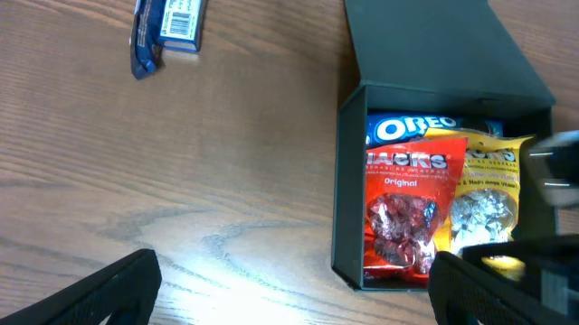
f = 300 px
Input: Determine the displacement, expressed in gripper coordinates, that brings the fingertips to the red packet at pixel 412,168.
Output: The hand-frame displacement from the fingertips to the red packet at pixel 412,168 is 11.9 cm to the right, 5.9 cm down and 18.5 cm forward.
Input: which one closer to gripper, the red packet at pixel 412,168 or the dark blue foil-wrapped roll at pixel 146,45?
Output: The red packet is the nearer one.
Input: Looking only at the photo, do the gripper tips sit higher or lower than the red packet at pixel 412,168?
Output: In the photo, the gripper tips appear lower than the red packet at pixel 412,168.
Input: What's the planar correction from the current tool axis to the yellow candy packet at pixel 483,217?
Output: It's 19.3 cm to the right and 10.6 cm down.
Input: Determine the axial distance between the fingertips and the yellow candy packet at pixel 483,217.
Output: Roughly 16.9 cm ahead of the tips.
